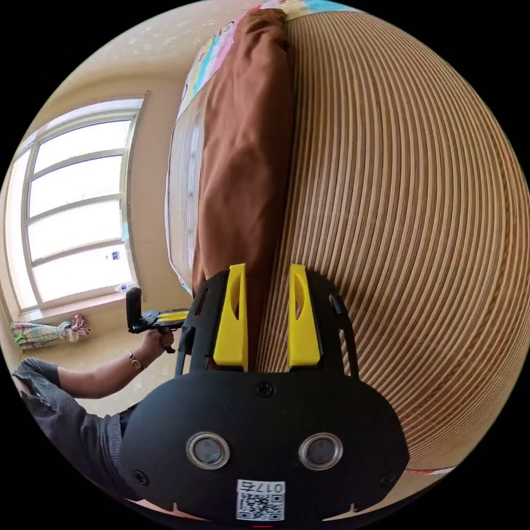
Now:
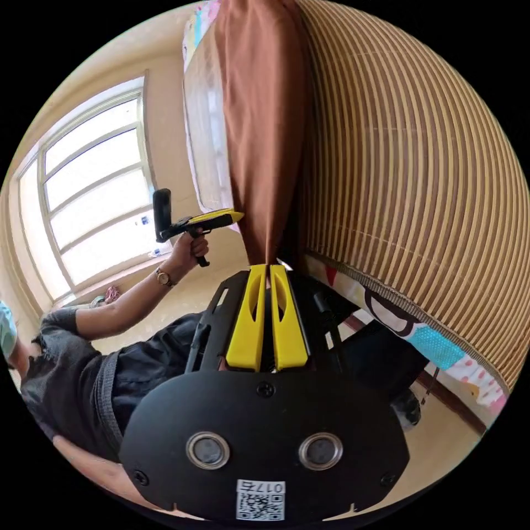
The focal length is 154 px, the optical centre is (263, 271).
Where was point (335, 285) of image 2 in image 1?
hidden
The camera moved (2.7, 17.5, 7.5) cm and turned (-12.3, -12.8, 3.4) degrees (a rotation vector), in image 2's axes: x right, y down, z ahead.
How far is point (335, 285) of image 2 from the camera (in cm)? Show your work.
Same point in image 1: hidden, so can't triangulate
Depth ≈ 20.5 cm
